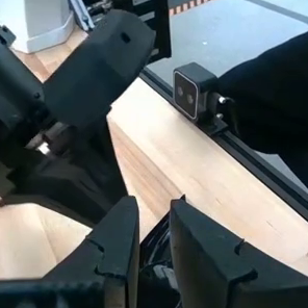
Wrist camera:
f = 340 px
| sensor-to-dark shiny dish at pixel 154,286 distance | 23.6 centimeters |
| sensor-to-spot at 158,144 distance | 35.6 centimeters |
| sensor-to-spot at 192,246 distance | 7.9 centimeters |
| sensor-to-spot at 115,189 distance | 21.3 centimeters |
